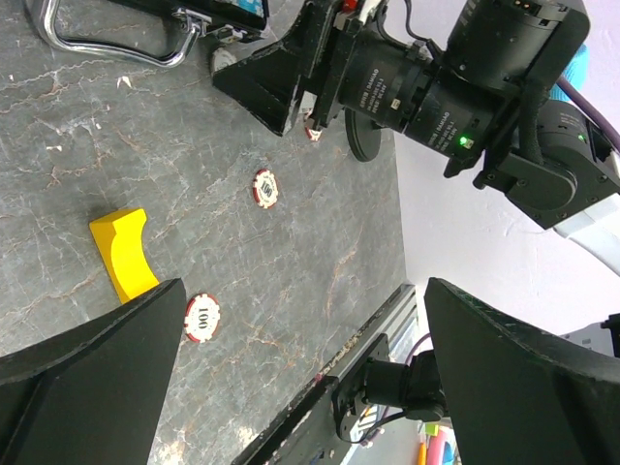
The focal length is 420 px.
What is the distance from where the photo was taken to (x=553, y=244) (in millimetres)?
744

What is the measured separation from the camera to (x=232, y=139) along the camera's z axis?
0.39m

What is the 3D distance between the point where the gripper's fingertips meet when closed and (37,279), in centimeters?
17.8

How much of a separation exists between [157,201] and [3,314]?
124 millimetres

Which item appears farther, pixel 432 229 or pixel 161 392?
pixel 432 229

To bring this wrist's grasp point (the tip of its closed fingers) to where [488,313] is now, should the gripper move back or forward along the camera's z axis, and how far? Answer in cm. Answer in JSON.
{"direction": "back", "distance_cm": 4.4}

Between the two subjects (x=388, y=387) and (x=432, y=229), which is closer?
(x=388, y=387)

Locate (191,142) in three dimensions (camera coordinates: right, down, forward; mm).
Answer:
(-97, -74, 344)

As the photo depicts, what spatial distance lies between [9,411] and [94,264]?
0.751 ft

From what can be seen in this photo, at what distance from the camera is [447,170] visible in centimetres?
32.6

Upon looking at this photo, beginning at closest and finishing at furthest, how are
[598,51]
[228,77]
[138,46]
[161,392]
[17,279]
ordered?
[161,392]
[17,279]
[138,46]
[228,77]
[598,51]

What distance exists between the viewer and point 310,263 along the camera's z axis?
1.683 ft

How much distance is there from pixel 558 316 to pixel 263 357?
61.5 centimetres

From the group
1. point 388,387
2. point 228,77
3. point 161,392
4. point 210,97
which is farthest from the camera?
point 388,387

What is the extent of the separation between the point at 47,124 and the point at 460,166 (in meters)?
0.28

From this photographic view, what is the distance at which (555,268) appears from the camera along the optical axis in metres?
0.75

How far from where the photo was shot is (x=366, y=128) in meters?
0.64

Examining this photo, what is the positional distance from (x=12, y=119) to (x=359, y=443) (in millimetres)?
590

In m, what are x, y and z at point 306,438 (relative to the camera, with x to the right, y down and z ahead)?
(-0.004, 0.242, 0.489)

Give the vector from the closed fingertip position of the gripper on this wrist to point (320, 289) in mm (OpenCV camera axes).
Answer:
(15, 53, 383)

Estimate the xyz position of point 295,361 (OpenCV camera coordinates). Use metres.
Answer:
(-0.016, 0.148, 0.479)

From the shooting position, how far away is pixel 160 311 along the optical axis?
0.12 meters

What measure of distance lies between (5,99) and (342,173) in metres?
0.43

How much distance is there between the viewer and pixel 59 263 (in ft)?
0.82

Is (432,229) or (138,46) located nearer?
(138,46)

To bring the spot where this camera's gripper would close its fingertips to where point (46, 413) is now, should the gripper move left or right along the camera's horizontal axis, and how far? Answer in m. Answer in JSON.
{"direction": "left", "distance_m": 0.042}

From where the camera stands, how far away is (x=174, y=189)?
0.33 metres
